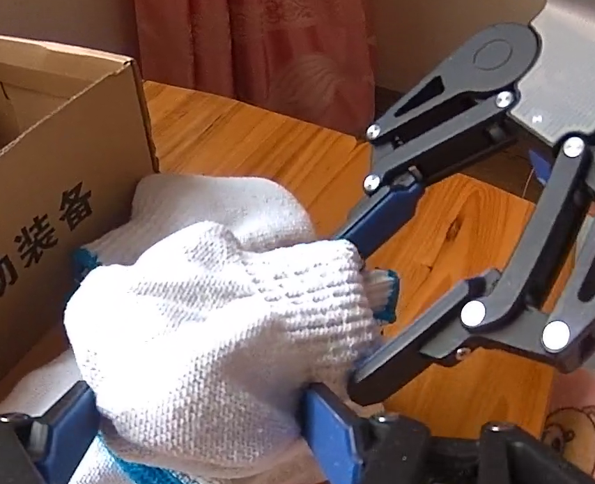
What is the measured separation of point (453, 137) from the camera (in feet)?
0.628

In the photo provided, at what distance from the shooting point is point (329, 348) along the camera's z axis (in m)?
0.162

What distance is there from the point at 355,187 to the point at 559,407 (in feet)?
0.645

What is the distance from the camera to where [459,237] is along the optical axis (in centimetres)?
31.9

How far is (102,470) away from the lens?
16.8 cm

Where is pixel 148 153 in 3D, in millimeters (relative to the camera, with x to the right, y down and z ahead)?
(-85, -51, 287)

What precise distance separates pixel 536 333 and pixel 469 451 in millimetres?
48

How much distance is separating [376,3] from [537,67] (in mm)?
1185

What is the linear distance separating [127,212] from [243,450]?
0.620ft

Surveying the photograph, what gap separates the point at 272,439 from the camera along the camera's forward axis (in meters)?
0.141

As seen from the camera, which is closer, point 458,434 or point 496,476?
point 496,476

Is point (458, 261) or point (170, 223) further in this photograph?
point (458, 261)

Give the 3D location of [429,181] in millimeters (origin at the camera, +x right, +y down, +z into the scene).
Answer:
(55, -25, 210)

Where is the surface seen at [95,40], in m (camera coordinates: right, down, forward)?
(-0.342, -0.362, 0.817)

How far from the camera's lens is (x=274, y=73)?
1042 millimetres

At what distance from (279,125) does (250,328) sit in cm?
27.8

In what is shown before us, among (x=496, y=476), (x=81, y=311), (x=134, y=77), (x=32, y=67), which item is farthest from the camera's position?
(x=32, y=67)

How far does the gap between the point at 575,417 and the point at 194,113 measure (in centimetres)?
35.7

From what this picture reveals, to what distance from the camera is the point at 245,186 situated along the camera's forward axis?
0.279m

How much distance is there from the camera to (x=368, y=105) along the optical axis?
3.815 ft

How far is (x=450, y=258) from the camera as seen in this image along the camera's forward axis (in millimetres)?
307

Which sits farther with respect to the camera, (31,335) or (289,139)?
(289,139)

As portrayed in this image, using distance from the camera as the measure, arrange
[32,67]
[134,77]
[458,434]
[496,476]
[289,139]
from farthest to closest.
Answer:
[289,139]
[32,67]
[134,77]
[458,434]
[496,476]
